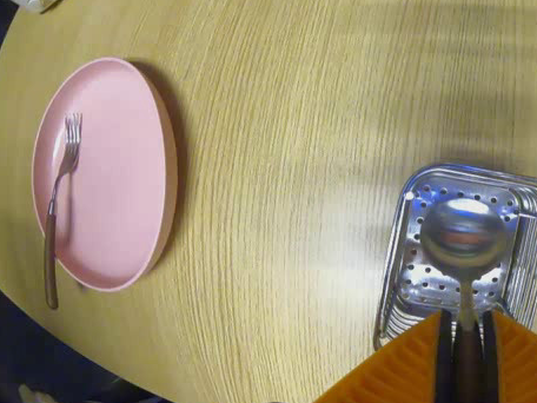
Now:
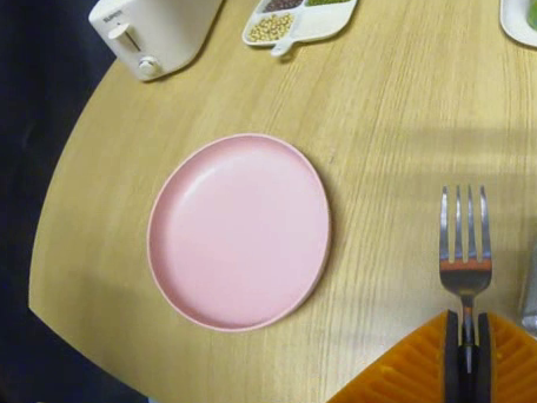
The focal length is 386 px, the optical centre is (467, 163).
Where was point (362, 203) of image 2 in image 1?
[213, 127]
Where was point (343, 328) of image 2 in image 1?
[203, 284]
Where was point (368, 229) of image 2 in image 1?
[218, 163]
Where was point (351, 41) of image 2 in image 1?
out of view
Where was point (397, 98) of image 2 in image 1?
out of view
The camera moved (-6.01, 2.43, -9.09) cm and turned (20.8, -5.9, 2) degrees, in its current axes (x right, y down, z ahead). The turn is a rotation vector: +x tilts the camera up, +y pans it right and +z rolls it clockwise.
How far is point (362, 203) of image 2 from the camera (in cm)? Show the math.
Match in image 1: (213, 127)
Lens distortion: too large to triangulate
Estimated depth: about 32.7 cm
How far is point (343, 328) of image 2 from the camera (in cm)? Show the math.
Match in image 1: (203, 284)
Lens distortion: too large to triangulate
Estimated depth: about 26.8 cm
